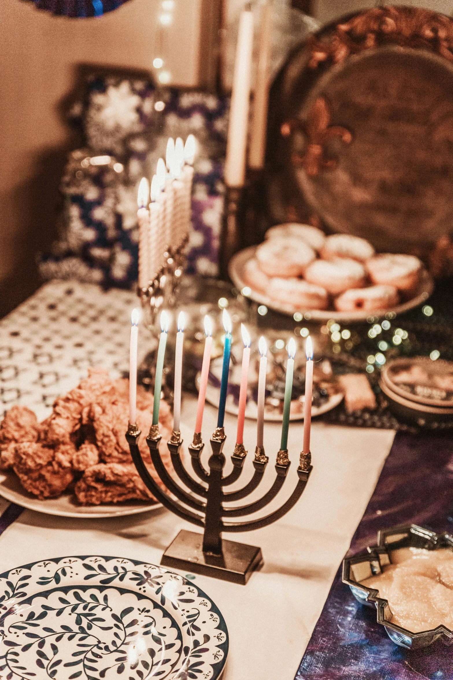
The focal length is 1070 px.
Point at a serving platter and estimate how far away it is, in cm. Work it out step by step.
Pixel: (322, 315)
Endpoints: (234, 284), (420, 304)
Size in the image = sqrt((420 - 234)^2 + (304 - 284)^2) = 187 px
Physical size ≈ 24.7 cm
Depth = focal length * physical size / size in the image = 1070 * 24.7 / 187 = 141.3 cm
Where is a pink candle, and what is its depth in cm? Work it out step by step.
Pixel: (244, 383)
Endpoints: (240, 443), (242, 323)
Size in the image = sqrt((242 - 240)^2 + (443 - 323)^2) = 120 px
Physical size ≈ 11.0 cm
Depth = focal length * physical size / size in the image = 1070 * 11.0 / 120 = 98.1 cm
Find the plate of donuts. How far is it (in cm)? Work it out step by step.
Pixel: (328, 276)
Endpoints: (230, 264), (432, 288)
Size in the image = sqrt((432 - 230)^2 + (288 - 264)^2) = 203 px
Physical size ≈ 27.5 cm
Depth = focal length * physical size / size in the image = 1070 * 27.5 / 203 = 145.0 cm
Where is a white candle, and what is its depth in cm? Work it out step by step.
Pixel: (240, 105)
Endpoints: (233, 185), (246, 11)
Size in the image = sqrt((246 - 233)^2 + (185 - 11)^2) = 174 px
Physical size ≈ 24.7 cm
Depth = focal length * physical size / size in the image = 1070 * 24.7 / 174 = 151.9 cm
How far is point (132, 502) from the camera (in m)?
1.11
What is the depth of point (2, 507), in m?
1.12
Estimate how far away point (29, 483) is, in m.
1.09
